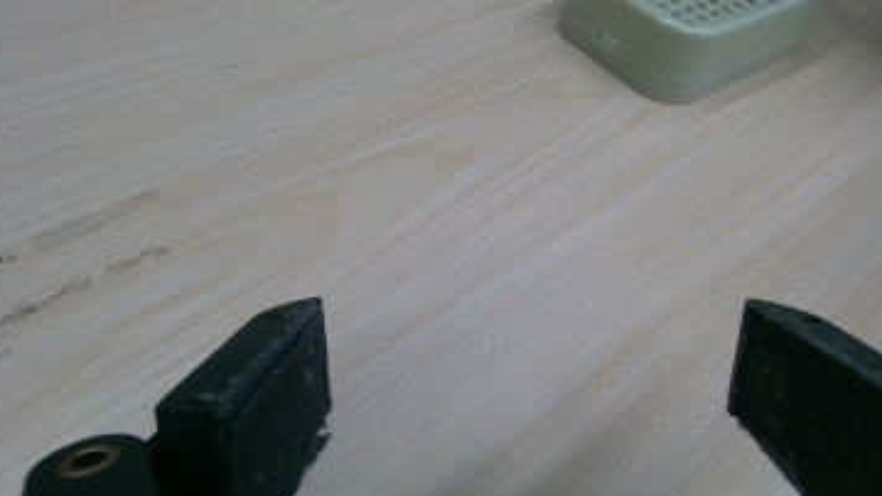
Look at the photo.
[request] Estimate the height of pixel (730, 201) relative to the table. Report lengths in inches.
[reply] 0.0 inches
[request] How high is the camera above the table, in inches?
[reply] 5.7 inches
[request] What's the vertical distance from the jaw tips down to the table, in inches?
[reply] 1.9 inches
